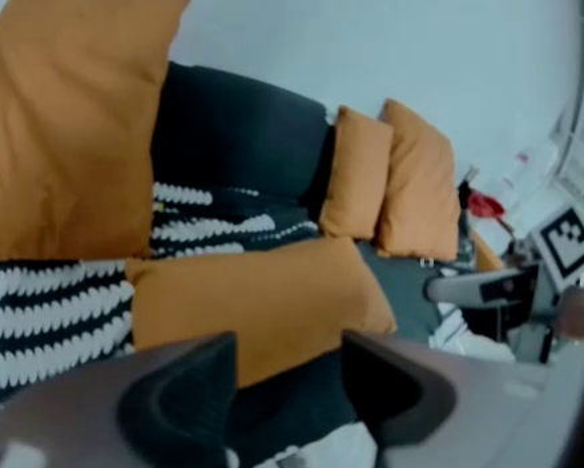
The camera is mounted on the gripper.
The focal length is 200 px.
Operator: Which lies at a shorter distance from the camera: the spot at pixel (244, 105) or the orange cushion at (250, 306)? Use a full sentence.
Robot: Comparing the spot at pixel (244, 105) and the orange cushion at (250, 306), the smaller distance from the camera belongs to the orange cushion at (250, 306).
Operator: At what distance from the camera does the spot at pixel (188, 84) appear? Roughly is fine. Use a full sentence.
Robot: The camera sees the spot at pixel (188, 84) at a depth of 33 cm.
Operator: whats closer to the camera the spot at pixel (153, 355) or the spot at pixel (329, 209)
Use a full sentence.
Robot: Of the spot at pixel (153, 355) and the spot at pixel (329, 209), the shallower in depth is the spot at pixel (153, 355).
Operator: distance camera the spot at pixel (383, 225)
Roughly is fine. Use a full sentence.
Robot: The spot at pixel (383, 225) lies at roughly 55 cm from the camera.
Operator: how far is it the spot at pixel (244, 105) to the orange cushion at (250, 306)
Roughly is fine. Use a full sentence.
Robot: The estimated distance from the orange cushion at (250, 306) to the spot at pixel (244, 105) is 42 cm.
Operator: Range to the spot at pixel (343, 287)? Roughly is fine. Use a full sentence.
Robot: The spot at pixel (343, 287) has a depth from the camera of 28 cm.
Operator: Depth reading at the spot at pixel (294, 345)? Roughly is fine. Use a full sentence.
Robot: The spot at pixel (294, 345) sits 20 cm from the camera.
